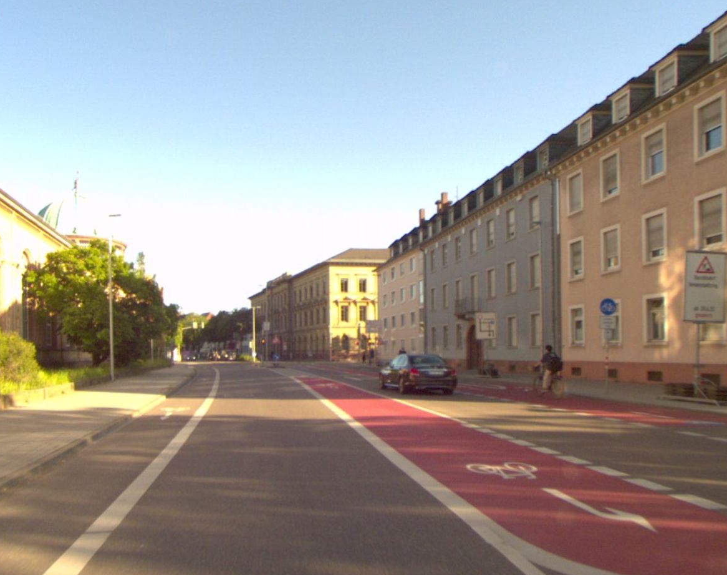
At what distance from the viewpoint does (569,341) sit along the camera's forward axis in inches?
1244

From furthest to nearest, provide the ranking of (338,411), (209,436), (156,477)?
(338,411) > (209,436) > (156,477)

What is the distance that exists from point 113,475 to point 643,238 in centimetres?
2494

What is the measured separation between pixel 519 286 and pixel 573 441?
27688 millimetres

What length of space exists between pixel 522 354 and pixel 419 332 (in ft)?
65.6

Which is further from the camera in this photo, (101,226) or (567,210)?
(101,226)

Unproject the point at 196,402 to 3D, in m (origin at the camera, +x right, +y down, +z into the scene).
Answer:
(-5.60, 3.79, 17.80)

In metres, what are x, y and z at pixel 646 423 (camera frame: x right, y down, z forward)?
(5.94, 3.01, 13.10)

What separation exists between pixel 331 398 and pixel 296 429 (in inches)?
288

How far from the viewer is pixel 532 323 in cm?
3533

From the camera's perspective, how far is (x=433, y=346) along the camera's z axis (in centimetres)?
5185

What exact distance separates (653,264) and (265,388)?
16939mm

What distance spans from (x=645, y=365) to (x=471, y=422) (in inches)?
652

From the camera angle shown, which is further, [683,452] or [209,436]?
[209,436]

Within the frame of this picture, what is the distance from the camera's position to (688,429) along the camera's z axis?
12122 millimetres

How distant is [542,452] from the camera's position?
8934 mm

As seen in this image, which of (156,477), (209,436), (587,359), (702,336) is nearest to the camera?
(156,477)

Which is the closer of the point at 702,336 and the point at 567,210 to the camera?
the point at 702,336

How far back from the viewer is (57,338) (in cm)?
3715

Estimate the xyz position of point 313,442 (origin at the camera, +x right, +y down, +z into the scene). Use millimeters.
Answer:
(-952, 2788, 9889)

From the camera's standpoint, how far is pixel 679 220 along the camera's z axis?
24807 mm

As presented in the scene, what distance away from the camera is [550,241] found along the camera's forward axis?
1332 inches

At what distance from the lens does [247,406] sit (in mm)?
16645
